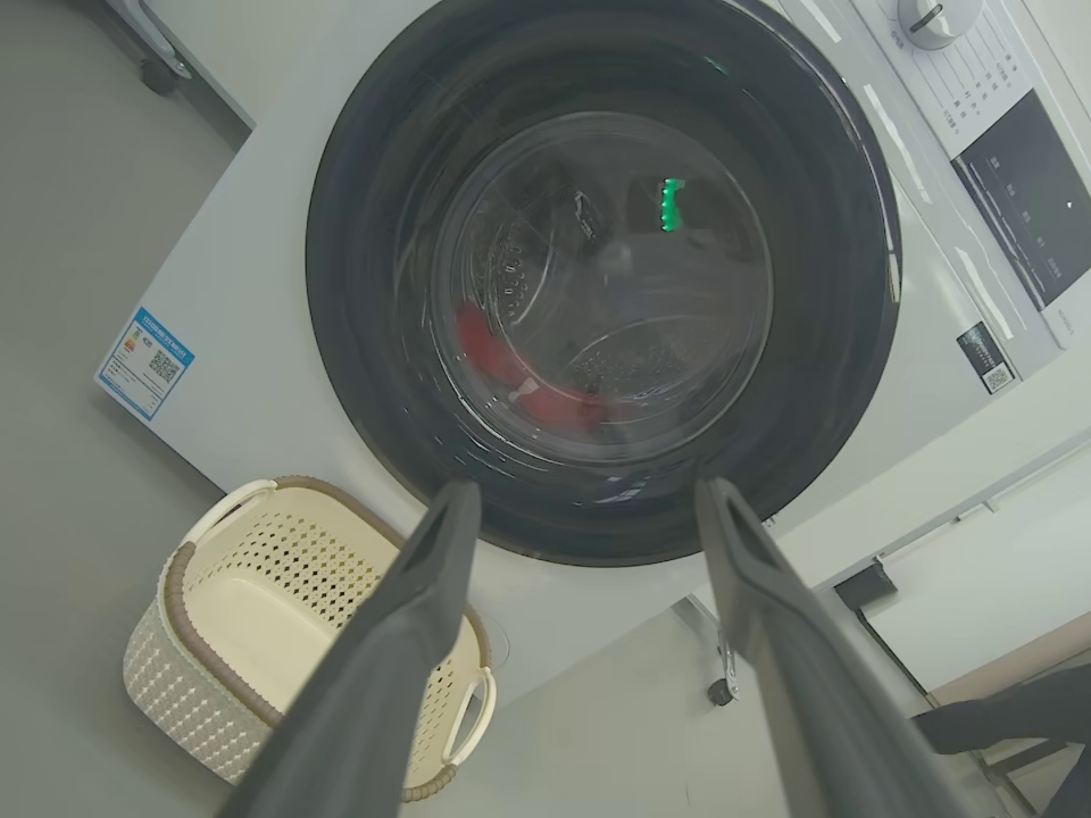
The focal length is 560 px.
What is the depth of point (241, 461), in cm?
51.1
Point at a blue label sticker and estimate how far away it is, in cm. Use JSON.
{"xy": [149, 361], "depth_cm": 47.8}
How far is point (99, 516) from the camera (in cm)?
48.6
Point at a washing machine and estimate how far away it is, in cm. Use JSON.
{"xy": [816, 172], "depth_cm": 36.2}
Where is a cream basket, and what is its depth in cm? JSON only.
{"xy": [281, 560], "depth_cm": 52.5}
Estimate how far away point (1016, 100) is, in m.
0.342
